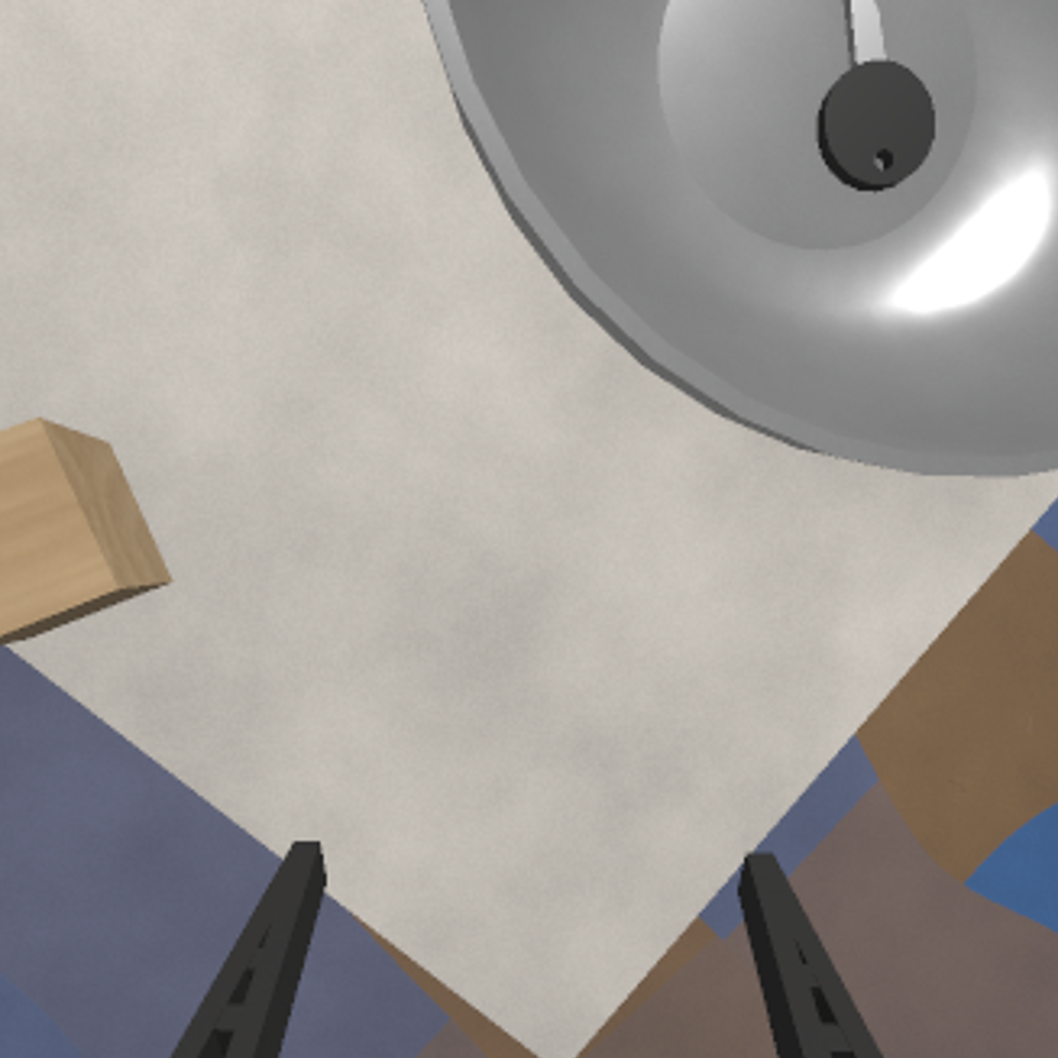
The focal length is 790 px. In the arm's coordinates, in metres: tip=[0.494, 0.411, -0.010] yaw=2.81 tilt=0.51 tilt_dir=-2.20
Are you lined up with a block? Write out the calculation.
Block: at (14, 535)
Where the gripper would land: (502, 794)
Gap right in the image ≈ -0.081 m
Gap up in the image ≈ 0.054 m
Image right, in the arm's axes = (cos(yaw), sin(yaw)) = (cos(2.81), sin(2.81)) = (-0.946, 0.326)
Image up, in the arm's axes = (-sin(yaw), cos(yaw)) = (-0.326, -0.946)
Move = gap right × image right + gap up × image up = -0.081 × (-0.946, 0.326) + 0.054 × (-0.326, -0.946) = (0.059, -0.077) m
Target = tip + move = (0.494, 0.411) + (0.059, -0.077) = (0.553, 0.334) m
Length of the move = √(0.059² + (-0.077)²) = 0.097 m
Lined up (within 0.02 m)? 0.097 ≥ 0.02, so no
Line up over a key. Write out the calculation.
Key: at (875, 111)
Where the gripper would land: (502, 794)
Gap right in the image ≈ 0.072 m
Gap up in the image ≈ 0.140 m
Image right, in the arm's axes = (cos(yaw), sin(yaw)) = (cos(2.81), sin(2.81)) = (-0.946, 0.326)
Image up, in the arm's axes = (-sin(yaw), cos(yaw)) = (-0.326, -0.946)
Move = gap right × image right + gap up × image up = 0.072 × (-0.946, 0.326) + 0.140 × (-0.326, -0.946) = (-0.114, -0.109) m
Target = tip + move = (0.494, 0.411) + (-0.114, -0.109) = (0.380, 0.302) m
Length of the move = √((-0.114)² + (-0.109)²) = 0.158 m
Lined up already (within 0.02 m)? 0.158 ≥ 0.02, so no
